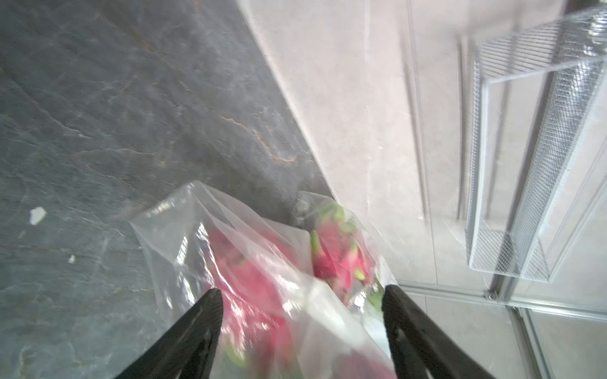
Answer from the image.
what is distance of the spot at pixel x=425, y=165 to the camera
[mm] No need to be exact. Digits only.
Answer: 475
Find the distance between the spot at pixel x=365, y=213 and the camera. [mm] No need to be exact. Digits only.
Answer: 653
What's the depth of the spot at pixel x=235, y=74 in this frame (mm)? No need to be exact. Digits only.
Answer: 300
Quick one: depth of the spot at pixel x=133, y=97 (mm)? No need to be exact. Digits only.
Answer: 190
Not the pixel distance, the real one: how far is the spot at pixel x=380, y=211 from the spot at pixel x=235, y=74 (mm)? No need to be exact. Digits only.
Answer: 513
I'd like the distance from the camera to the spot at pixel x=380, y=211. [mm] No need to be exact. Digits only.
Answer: 628
